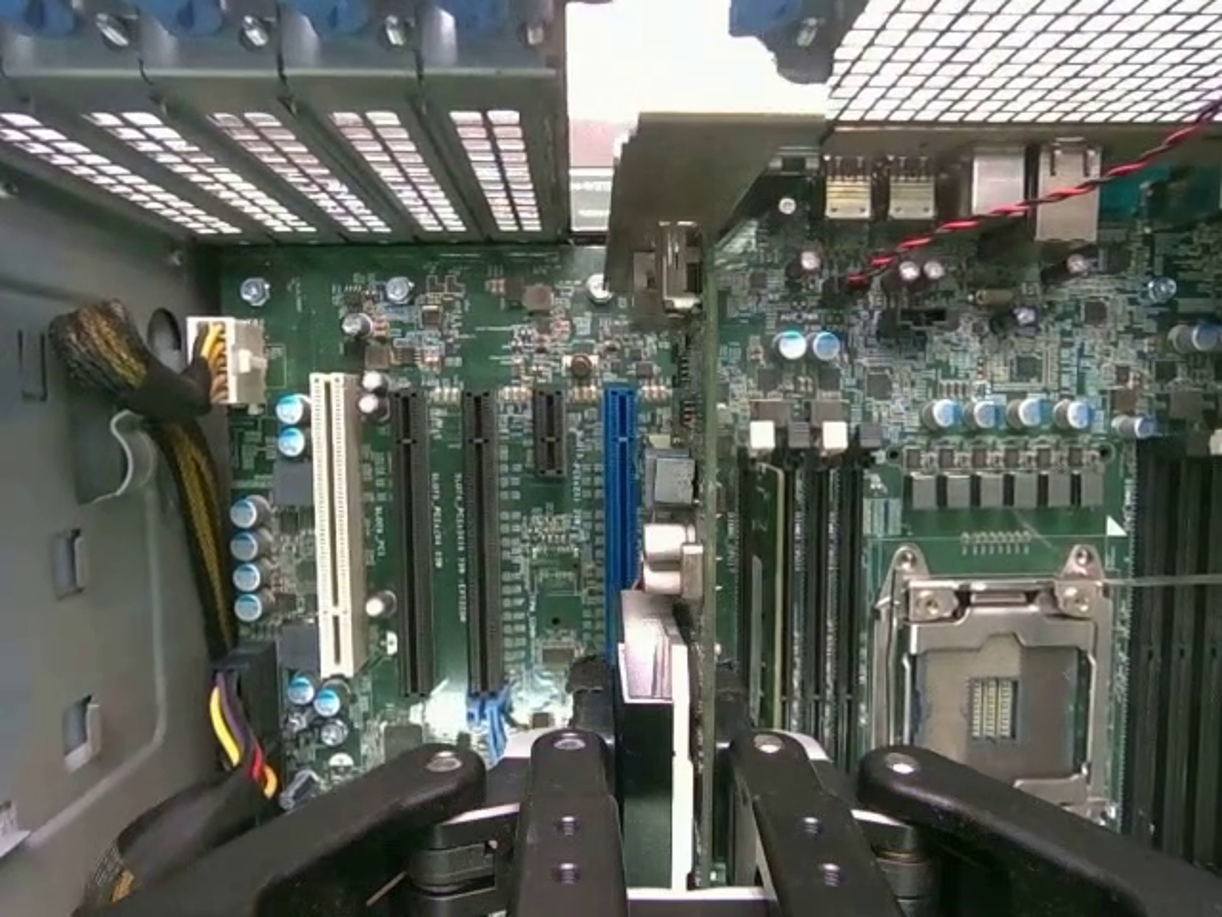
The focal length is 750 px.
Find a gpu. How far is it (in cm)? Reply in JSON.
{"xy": [655, 765], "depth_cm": 12.2}
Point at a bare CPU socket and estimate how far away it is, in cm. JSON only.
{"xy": [993, 690], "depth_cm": 23.0}
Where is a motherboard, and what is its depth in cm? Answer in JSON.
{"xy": [993, 383], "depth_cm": 22.6}
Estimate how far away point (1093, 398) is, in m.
0.23
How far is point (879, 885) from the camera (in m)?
0.08
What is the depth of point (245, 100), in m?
0.12
